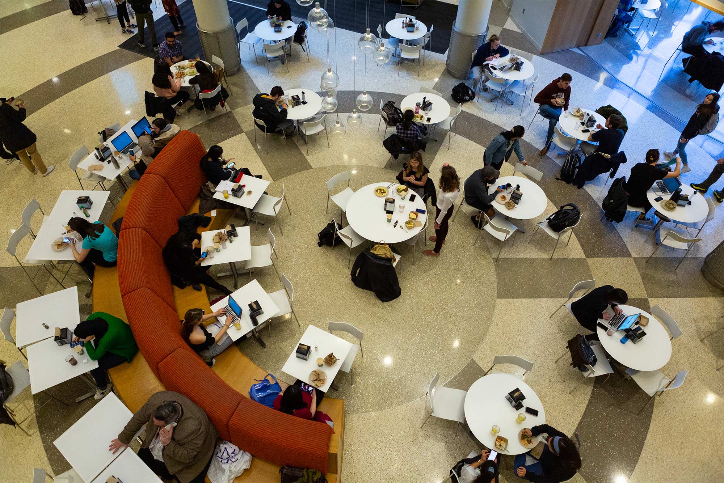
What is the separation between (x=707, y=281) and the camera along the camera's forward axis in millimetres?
7273

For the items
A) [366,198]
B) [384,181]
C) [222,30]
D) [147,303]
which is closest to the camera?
[147,303]

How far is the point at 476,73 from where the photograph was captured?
10.3 metres

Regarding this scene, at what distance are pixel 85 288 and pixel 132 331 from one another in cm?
218

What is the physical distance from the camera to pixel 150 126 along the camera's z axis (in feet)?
27.2

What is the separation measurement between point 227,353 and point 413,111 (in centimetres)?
564

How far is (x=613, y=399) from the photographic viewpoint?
5973mm

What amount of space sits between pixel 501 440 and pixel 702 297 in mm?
4731

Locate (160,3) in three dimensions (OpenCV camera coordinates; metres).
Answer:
(-6.31, -7.48, 13.59)

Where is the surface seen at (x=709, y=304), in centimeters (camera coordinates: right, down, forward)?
(560, 101, 699)

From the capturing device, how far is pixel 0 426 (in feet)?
18.2

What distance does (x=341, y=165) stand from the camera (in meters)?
8.93

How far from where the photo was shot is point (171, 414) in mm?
4625

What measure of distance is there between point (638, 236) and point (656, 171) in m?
1.28

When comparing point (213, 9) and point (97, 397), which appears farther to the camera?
point (213, 9)

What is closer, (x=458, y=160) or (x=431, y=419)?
(x=431, y=419)

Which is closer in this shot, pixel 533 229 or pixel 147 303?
pixel 147 303

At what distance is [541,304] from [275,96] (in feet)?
20.9

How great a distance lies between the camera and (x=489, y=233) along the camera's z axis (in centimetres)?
777

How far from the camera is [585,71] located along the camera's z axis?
37.9ft

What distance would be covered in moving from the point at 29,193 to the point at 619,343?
10.3 m

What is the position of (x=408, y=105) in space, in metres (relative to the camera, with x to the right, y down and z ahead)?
(1.00, -2.90, 9.22)

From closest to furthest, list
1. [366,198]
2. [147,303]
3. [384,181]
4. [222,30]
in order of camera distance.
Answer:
[147,303] < [366,198] < [384,181] < [222,30]
